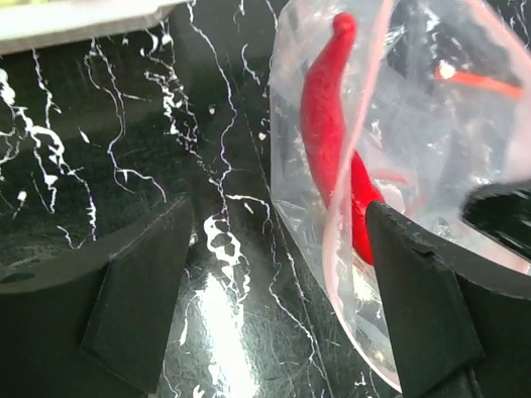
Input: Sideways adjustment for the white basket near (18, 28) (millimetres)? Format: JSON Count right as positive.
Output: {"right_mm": -139}
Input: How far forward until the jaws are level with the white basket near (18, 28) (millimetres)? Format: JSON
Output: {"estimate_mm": 102}
